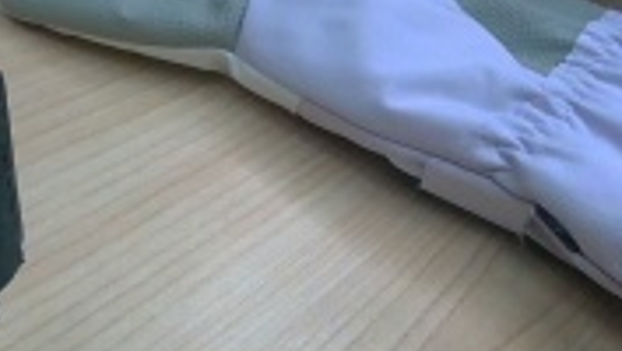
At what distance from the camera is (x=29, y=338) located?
6.22 inches

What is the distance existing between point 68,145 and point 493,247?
4.47 inches

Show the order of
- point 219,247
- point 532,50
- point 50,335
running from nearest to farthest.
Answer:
point 50,335, point 219,247, point 532,50

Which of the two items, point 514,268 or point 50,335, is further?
point 514,268

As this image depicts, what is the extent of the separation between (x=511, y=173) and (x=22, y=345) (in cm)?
11.0

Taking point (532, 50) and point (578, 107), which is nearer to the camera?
point (578, 107)

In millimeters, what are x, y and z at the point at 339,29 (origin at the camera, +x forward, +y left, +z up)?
(201, -8, 39)

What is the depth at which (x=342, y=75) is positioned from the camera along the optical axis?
0.639 ft

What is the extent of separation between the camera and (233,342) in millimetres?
162

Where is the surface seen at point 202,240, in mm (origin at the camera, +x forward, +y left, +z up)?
(183, 26, -15)

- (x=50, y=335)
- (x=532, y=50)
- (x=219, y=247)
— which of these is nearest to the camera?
(x=50, y=335)

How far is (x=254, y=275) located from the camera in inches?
6.93

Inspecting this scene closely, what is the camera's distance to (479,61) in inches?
7.45

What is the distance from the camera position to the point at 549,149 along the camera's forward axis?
0.175 meters

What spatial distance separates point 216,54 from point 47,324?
0.301 feet

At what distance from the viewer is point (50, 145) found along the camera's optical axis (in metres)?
0.205

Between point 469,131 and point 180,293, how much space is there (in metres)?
0.075

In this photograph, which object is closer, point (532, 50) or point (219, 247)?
point (219, 247)

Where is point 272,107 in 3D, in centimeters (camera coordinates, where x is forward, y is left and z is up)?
(22.6, 1.1, 2.1)

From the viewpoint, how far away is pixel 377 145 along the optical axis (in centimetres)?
19.5

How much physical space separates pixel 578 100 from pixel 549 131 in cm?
1.5

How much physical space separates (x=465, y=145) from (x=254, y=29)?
2.71 inches

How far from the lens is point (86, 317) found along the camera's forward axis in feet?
0.535
